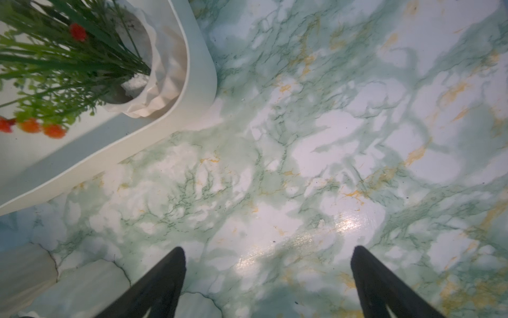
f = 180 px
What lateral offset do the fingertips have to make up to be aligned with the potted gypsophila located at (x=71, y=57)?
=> Left by 0.11 m
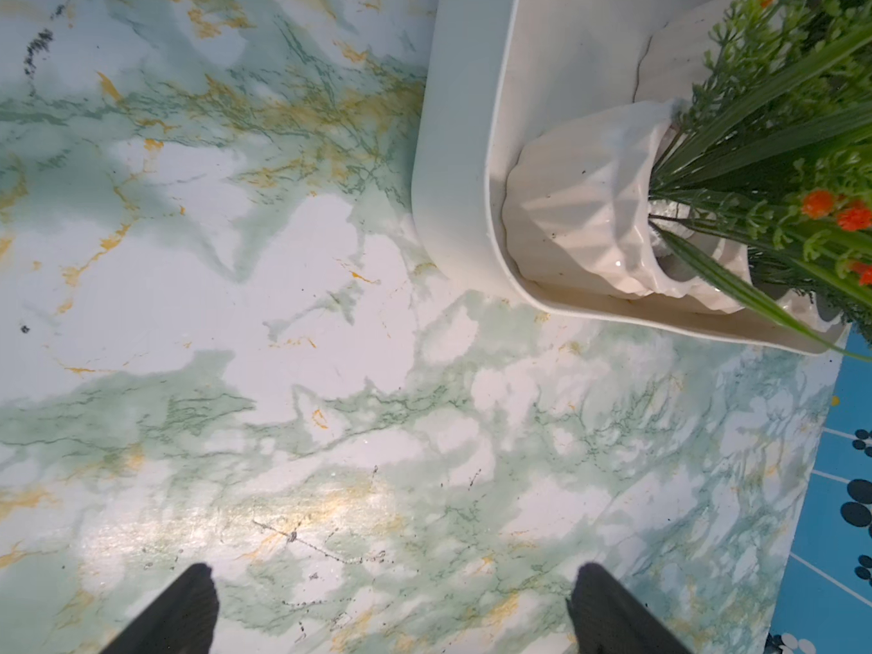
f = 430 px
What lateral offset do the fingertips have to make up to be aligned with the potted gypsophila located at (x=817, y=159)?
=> Right by 0.16 m
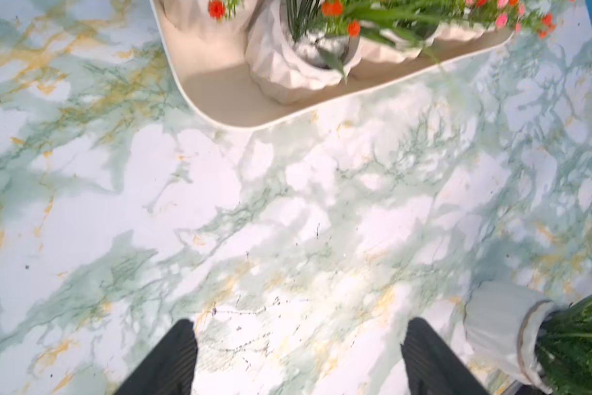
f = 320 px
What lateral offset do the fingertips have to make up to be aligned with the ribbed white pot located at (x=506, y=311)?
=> Right by 0.24 m
